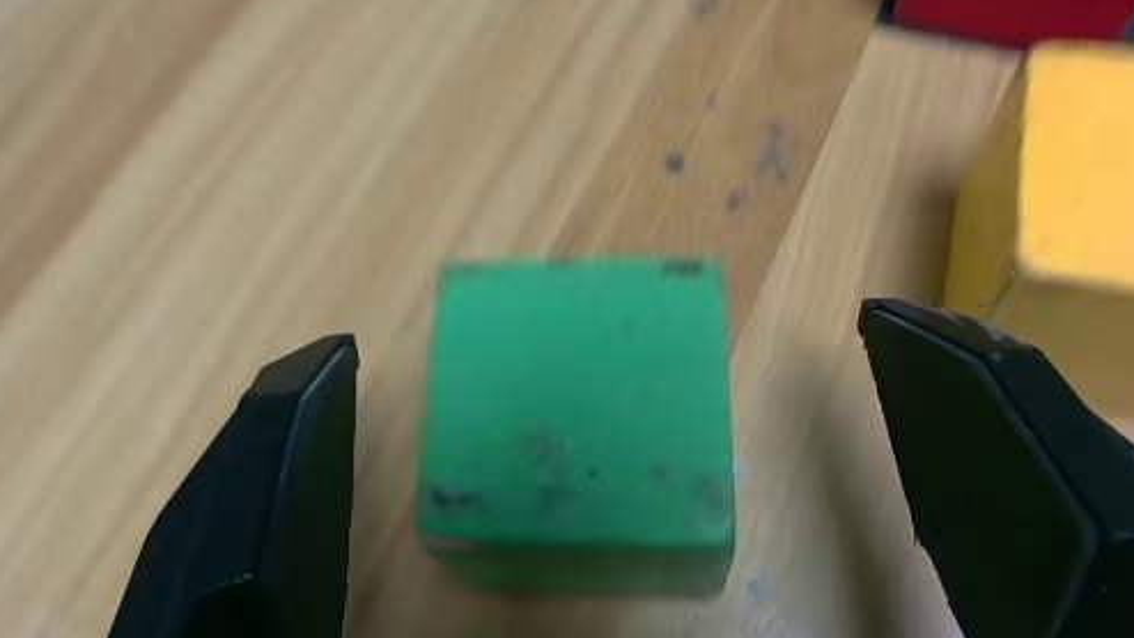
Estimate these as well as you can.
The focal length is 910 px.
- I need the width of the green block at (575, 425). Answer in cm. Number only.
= 4.2
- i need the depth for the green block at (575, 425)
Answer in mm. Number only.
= 122
